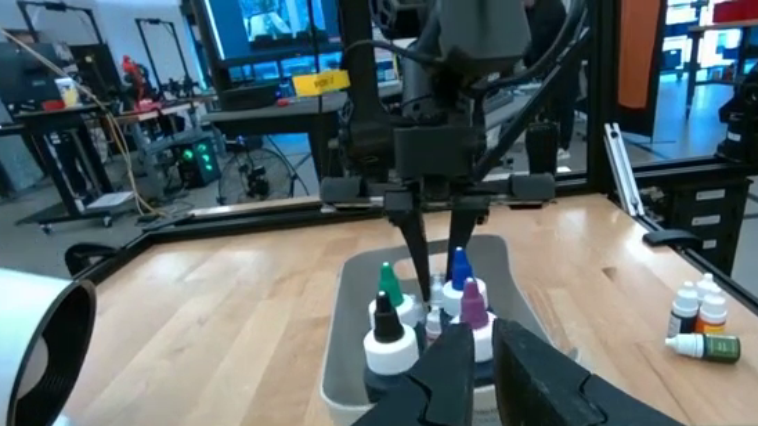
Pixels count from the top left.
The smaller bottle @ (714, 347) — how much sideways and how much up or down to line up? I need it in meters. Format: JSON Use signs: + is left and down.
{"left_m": -0.19, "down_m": 0.12}
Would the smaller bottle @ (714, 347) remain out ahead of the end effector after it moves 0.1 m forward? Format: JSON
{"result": true}
